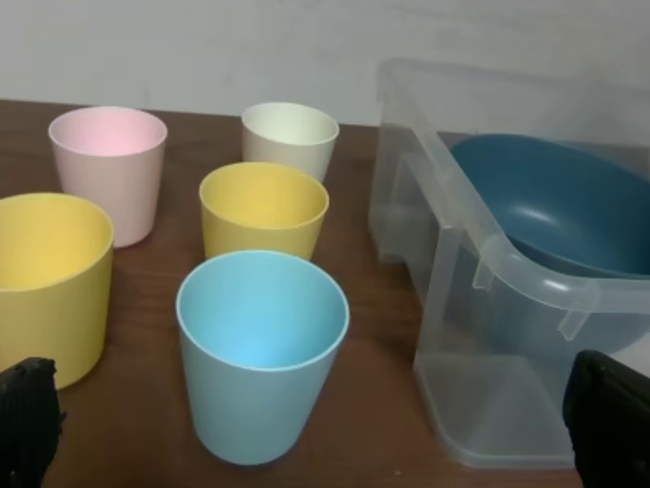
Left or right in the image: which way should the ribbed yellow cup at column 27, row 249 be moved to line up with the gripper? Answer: right
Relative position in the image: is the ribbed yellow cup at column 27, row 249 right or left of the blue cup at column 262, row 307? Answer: left
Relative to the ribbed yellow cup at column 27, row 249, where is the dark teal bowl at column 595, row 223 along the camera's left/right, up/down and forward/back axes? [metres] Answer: right 0.372m / up 0.009m / forward 0.104m
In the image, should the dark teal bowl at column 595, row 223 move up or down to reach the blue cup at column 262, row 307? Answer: down
